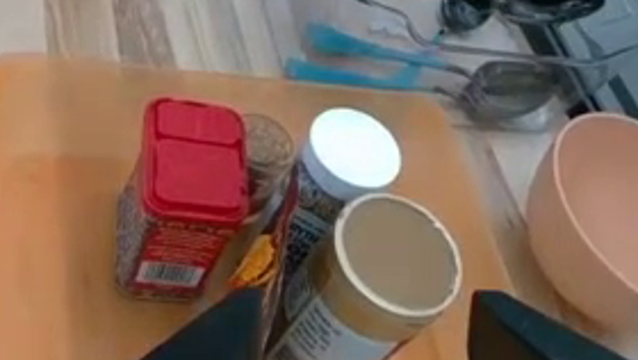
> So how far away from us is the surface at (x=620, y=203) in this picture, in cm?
about 51.5 centimeters
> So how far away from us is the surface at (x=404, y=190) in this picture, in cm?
about 46.7 centimeters
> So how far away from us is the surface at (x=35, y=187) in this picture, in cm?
about 38.8 centimeters
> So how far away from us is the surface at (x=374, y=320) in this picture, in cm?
about 29.7 centimeters
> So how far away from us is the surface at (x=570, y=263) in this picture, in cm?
about 43.8 centimeters
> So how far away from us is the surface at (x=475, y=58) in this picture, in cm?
about 56.9 centimeters
